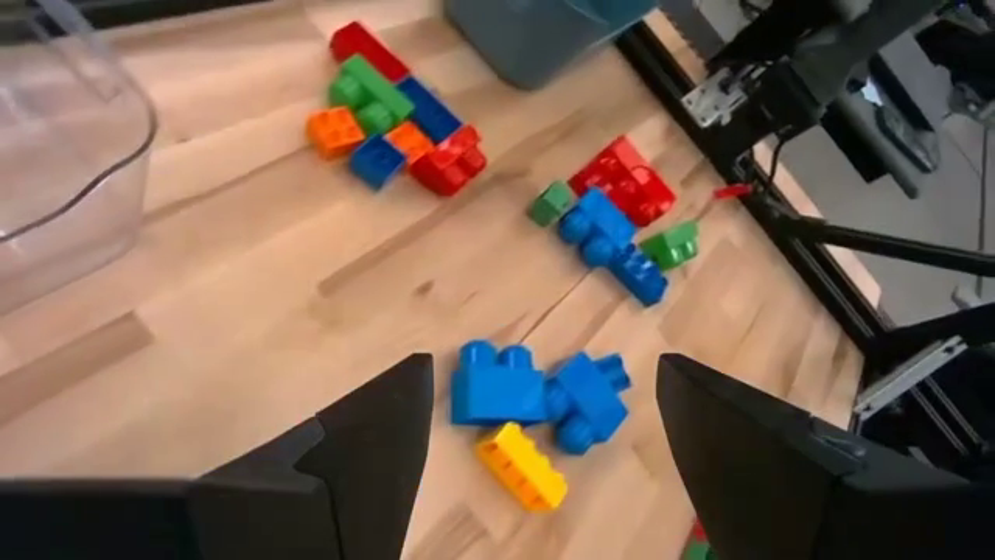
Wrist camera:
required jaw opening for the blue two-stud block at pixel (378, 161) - 0.034 m.
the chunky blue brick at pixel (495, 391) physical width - 0.068 m.
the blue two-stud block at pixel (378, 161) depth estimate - 0.393 m.
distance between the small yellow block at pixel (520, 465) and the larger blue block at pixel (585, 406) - 0.076 m.
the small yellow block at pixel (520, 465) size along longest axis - 0.067 m.
